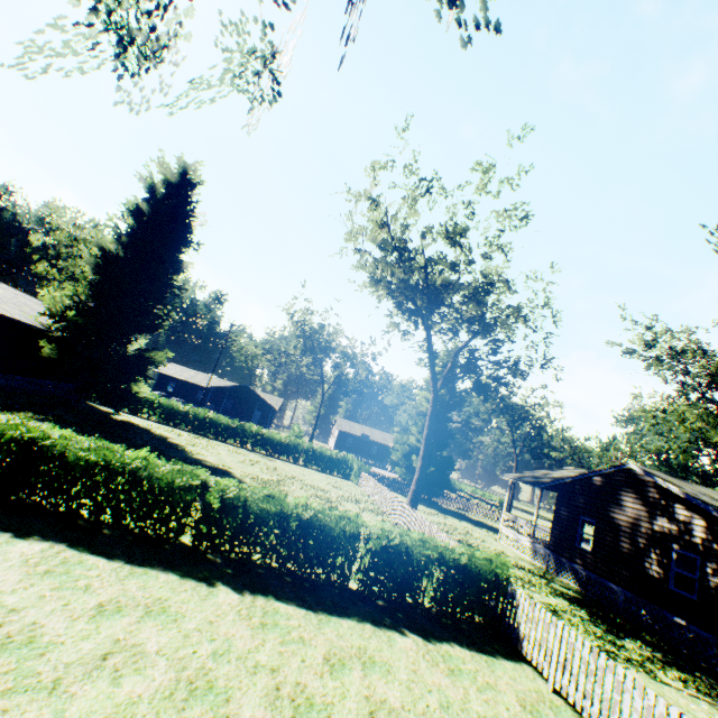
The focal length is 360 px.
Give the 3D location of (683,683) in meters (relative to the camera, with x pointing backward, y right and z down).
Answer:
(-10.43, 9.44, 9.44)

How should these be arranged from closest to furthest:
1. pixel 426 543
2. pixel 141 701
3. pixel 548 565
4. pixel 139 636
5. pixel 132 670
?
pixel 141 701, pixel 132 670, pixel 139 636, pixel 426 543, pixel 548 565

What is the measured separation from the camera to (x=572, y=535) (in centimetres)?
1988

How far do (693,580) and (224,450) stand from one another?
32.3m

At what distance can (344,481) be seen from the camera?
1243 inches

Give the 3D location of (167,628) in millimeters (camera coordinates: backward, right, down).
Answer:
(-5996, -3195, 4506)

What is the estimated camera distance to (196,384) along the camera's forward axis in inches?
2378

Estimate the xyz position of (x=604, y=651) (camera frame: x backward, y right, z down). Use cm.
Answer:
(-1115, 761, 908)

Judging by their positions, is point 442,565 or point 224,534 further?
point 442,565

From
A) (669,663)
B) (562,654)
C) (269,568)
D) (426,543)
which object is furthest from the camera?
(669,663)

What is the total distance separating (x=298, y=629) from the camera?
7148 mm

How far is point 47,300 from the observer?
23.2m

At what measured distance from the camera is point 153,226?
25500mm

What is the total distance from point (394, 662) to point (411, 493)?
16.3m

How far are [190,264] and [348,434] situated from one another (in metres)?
46.6

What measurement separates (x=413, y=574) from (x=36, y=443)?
9941 mm

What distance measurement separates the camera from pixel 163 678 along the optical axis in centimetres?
498

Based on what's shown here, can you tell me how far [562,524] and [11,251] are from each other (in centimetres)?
10756

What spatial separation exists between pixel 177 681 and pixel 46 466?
20.9ft

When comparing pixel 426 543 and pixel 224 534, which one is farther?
pixel 426 543

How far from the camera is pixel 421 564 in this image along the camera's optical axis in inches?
382

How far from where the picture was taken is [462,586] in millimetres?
9914
